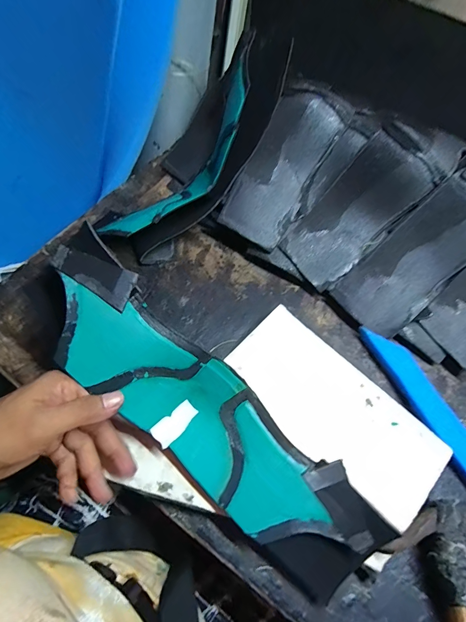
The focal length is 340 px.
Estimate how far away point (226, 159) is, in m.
0.383
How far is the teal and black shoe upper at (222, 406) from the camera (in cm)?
29.4
